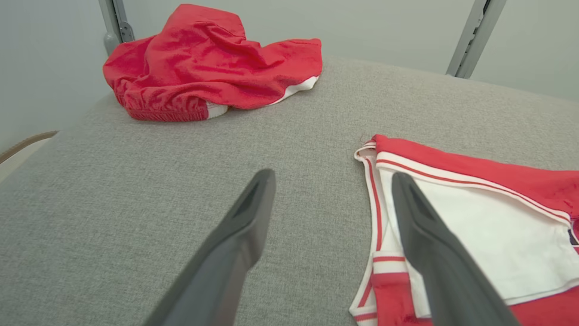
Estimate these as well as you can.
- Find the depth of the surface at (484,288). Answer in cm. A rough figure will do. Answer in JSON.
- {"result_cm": 6}
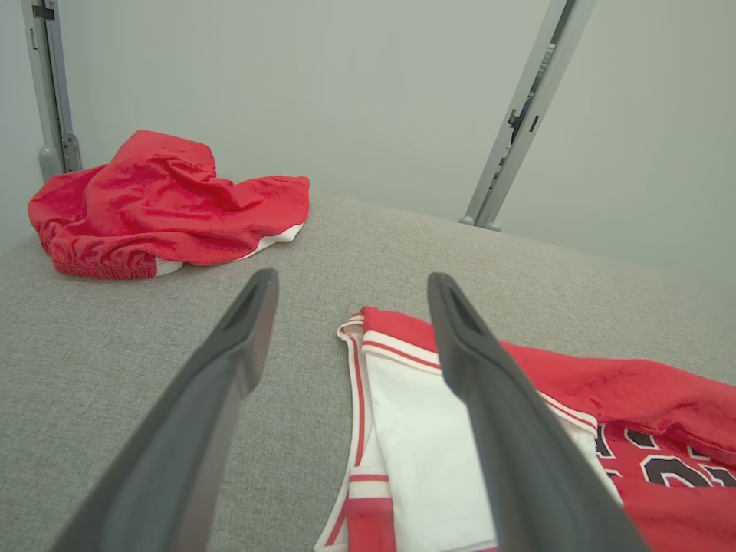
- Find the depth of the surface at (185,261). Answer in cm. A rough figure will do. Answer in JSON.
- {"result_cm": 29}
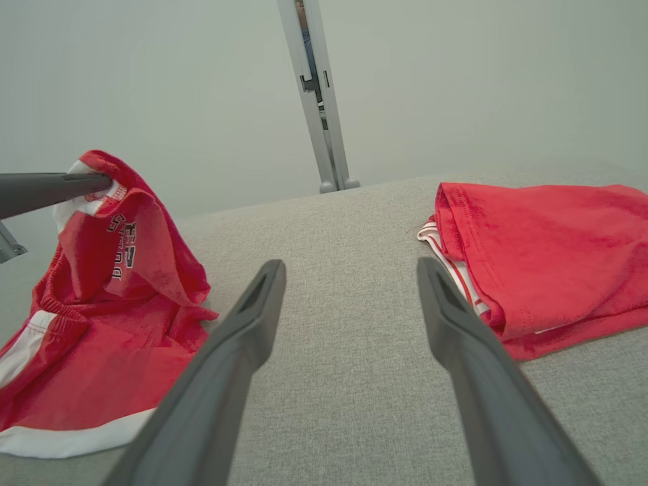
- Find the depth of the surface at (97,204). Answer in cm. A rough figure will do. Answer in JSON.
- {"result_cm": 23}
